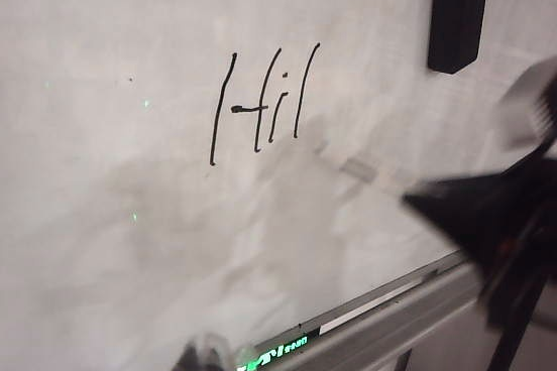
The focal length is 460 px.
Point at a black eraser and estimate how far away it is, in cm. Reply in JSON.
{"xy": [460, 0], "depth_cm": 41.5}
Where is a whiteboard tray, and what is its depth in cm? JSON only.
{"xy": [396, 325], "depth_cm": 61.4}
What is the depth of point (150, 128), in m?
0.305
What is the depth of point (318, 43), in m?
0.368
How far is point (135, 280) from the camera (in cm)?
35.2
